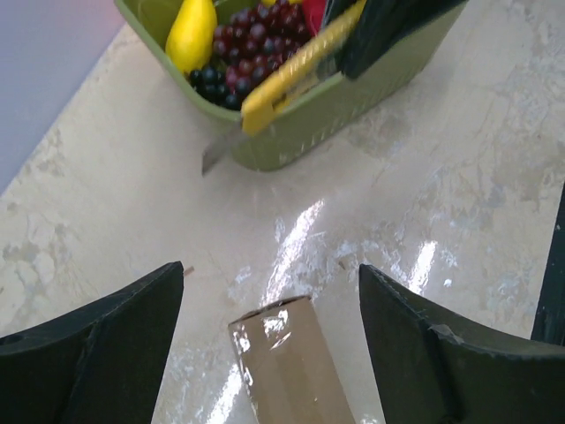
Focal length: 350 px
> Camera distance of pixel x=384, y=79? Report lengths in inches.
16.0 in
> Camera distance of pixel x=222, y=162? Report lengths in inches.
18.9 in
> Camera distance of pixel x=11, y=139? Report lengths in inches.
18.1 in
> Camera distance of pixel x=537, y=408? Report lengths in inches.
2.0 in
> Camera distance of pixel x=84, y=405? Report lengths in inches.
3.0 in
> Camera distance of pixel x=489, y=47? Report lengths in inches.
20.9 in
